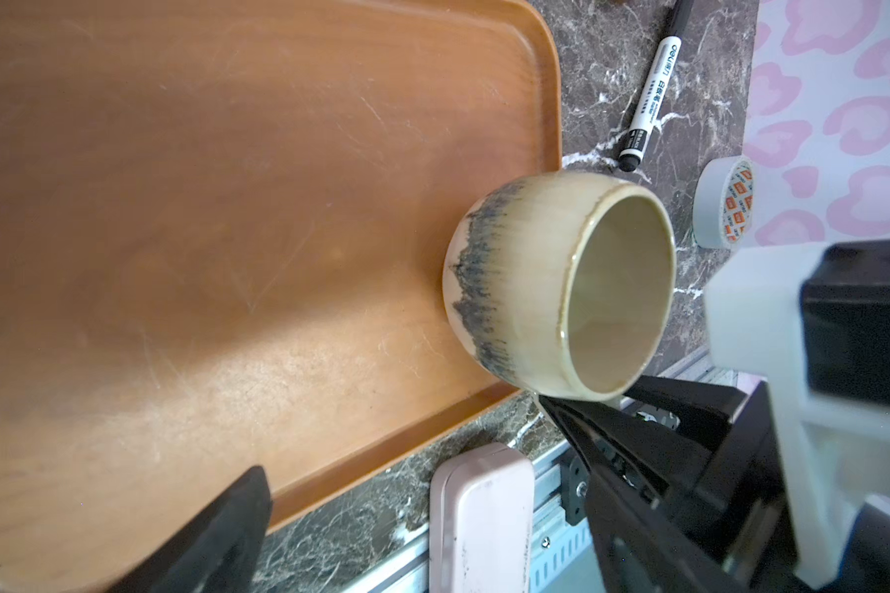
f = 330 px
[INFO] Wrist-cam up/down from the gripper's centerline toward the beige cup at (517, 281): Up
[INFO] fingers to the beige cup forward along the approach axis: 5.6 cm
